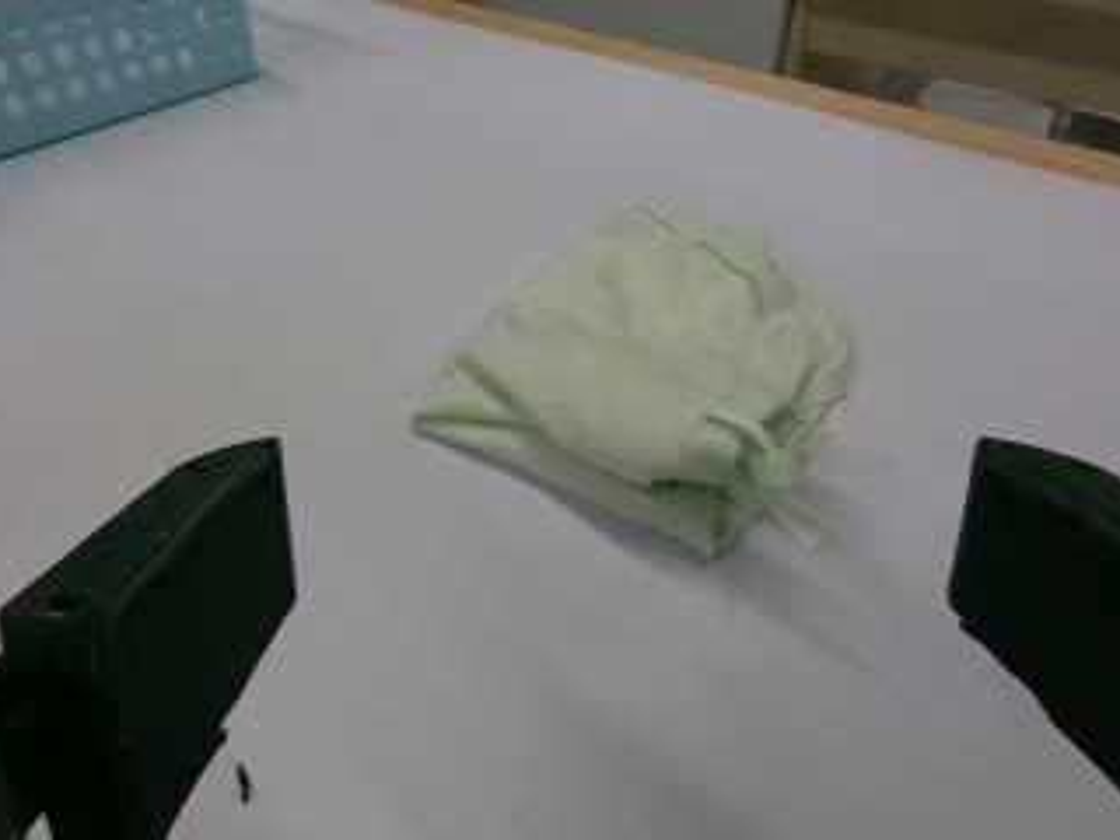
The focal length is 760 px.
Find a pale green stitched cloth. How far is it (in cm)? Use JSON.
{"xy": [649, 376], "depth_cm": 19.7}
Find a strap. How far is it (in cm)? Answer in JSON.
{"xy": [768, 474], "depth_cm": 17.3}
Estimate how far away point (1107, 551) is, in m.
0.073
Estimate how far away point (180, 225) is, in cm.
31.4
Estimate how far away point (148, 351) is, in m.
0.252
